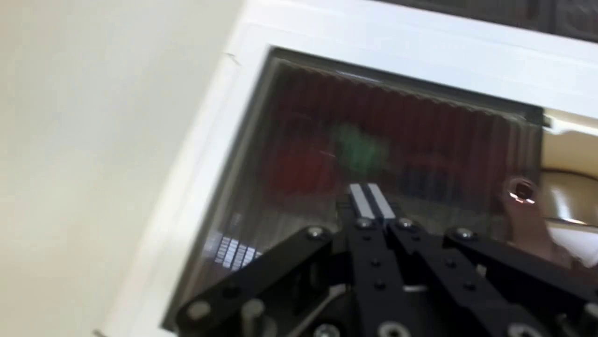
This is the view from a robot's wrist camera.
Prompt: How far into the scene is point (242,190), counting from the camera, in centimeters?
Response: 24.2cm

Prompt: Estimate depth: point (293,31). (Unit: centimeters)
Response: 27.3cm

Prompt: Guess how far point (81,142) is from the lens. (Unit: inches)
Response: 20.6in

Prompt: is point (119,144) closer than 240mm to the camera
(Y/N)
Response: N

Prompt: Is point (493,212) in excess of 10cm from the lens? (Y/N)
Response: Y

